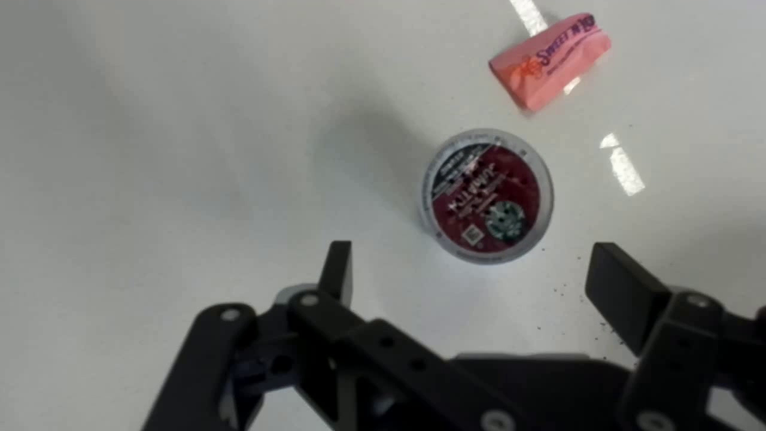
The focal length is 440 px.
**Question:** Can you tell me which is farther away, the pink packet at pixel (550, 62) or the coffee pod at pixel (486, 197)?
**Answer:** The pink packet

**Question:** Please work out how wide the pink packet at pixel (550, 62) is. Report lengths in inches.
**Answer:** 1.1 in

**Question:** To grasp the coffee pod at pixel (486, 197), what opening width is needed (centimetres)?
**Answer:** 4.9 cm

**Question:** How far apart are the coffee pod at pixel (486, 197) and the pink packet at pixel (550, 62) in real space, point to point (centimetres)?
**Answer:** 8.8 cm

